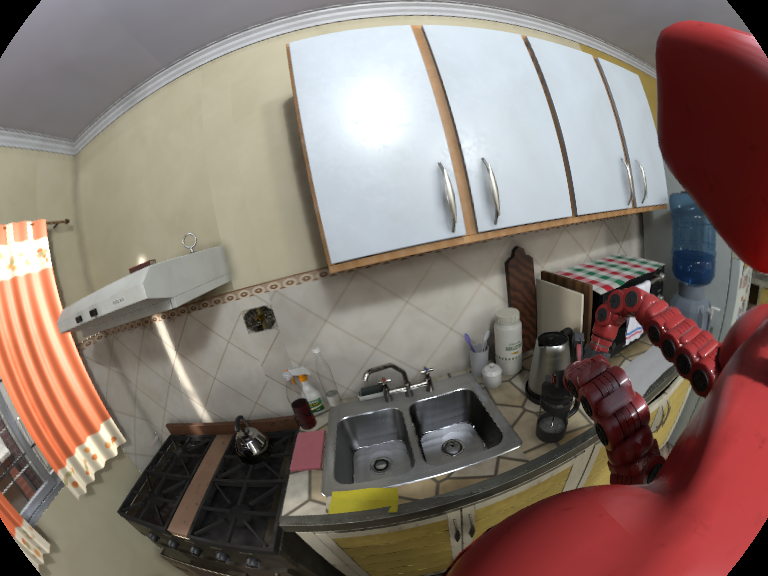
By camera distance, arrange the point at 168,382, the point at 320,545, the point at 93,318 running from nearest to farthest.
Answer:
the point at 93,318
the point at 320,545
the point at 168,382

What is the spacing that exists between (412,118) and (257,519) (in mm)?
1330

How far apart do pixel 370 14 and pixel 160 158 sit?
1093mm

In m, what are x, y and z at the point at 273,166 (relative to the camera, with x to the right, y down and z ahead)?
(-0.406, -0.447, 0.866)

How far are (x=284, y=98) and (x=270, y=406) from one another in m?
1.300

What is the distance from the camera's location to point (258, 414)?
1079 millimetres

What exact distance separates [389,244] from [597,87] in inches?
40.89

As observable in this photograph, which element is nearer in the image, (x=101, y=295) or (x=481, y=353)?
(x=101, y=295)

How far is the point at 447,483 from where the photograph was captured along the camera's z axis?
0.584 meters

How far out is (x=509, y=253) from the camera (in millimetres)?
1026

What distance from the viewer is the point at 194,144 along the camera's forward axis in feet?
2.617

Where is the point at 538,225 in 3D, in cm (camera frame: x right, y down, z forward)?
(46.4, -18.8, 70.4)

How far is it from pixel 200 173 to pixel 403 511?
1324mm

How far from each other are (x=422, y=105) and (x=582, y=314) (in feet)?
2.761

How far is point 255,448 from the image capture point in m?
0.854

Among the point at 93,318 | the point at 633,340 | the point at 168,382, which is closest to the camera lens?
the point at 93,318

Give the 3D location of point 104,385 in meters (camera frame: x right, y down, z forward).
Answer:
(-1.481, 0.517, 0.804)

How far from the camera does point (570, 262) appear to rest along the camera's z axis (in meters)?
1.068

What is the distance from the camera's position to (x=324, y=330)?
40.11 inches

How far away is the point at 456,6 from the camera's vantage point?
2.335ft

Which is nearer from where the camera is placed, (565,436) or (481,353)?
(565,436)

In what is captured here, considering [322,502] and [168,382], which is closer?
[322,502]

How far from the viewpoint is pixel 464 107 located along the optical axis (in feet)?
1.939
